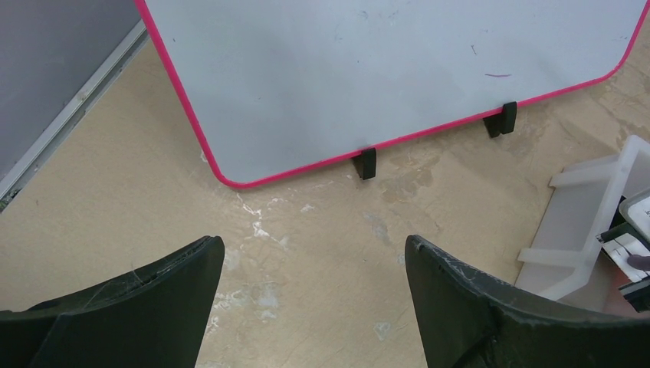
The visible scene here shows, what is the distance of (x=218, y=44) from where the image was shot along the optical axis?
0.215m

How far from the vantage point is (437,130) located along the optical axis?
31.1 cm

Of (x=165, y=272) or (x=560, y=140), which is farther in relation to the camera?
(x=560, y=140)

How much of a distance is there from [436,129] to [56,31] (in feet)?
1.118

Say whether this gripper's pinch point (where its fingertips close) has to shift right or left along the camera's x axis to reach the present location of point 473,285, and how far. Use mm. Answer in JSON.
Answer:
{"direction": "right", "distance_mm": 46}

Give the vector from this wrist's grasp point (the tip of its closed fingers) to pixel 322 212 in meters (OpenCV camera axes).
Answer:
(0.000, -0.001, 0.166)

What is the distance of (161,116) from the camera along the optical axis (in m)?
0.307

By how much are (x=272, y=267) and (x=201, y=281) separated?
0.183m

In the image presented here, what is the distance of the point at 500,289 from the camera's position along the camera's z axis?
0.280 feet

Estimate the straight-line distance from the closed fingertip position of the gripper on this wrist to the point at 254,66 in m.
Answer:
0.144

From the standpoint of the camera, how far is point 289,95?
0.249 meters

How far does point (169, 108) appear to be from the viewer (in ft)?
1.012

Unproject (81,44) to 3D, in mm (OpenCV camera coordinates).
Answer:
(-229, -131, 300)

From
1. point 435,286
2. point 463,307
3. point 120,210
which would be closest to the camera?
point 463,307

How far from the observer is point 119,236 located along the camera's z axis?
0.942 feet

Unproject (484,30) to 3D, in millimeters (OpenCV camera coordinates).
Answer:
(125, -127, 264)

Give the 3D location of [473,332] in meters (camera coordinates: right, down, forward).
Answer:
(0.035, 0.035, 0.080)

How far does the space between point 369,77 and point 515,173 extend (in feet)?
0.665

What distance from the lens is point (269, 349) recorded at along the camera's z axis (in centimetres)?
29.1

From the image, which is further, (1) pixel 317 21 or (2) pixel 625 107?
(2) pixel 625 107

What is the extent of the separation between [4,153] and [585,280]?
49.8 cm

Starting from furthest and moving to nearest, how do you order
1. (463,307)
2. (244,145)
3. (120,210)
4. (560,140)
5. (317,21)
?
(560,140)
(120,210)
(244,145)
(317,21)
(463,307)

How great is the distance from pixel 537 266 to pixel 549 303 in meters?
0.273

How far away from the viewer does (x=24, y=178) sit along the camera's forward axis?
0.291 meters

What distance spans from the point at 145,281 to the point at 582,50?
39.1 cm

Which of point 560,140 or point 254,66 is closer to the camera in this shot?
point 254,66

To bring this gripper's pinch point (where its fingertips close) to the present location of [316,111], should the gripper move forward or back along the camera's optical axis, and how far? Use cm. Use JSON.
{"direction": "forward", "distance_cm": 11.6}
